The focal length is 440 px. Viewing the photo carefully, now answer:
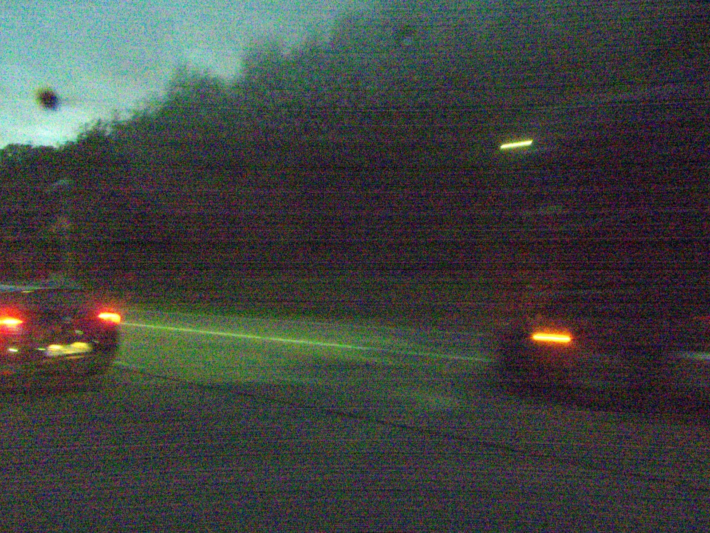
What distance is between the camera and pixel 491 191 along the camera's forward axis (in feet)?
74.5

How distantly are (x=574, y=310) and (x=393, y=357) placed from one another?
162 inches

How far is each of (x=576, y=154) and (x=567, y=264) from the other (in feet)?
4.24

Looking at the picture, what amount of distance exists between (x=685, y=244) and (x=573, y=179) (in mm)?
1374

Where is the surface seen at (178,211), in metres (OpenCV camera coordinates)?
(-16.39, -4.92, 41.57)

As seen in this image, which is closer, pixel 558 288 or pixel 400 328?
pixel 558 288

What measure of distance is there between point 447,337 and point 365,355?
3.58 metres

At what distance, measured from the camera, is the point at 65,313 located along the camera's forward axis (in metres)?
5.08

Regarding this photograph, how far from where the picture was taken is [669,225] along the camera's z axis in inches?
177

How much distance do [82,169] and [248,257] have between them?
49.2 metres

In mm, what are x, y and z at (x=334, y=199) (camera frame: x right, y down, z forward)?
(-1268, -4016, 27356)

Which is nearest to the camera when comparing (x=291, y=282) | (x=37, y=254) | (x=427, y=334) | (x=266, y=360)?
(x=266, y=360)

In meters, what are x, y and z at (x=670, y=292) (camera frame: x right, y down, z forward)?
(3.37, 0.27, 4.48)

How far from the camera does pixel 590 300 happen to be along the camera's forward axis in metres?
4.96

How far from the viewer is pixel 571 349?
5089mm

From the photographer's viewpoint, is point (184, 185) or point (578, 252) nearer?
point (578, 252)

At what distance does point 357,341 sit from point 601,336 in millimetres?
6438

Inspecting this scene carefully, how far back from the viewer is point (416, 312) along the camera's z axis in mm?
16403

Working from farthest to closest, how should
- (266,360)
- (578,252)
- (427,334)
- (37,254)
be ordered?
1. (37,254)
2. (427,334)
3. (266,360)
4. (578,252)

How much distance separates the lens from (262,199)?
1311 inches

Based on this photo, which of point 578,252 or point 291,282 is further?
point 291,282

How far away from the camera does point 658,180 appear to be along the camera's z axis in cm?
459

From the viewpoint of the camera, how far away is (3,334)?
5076 mm
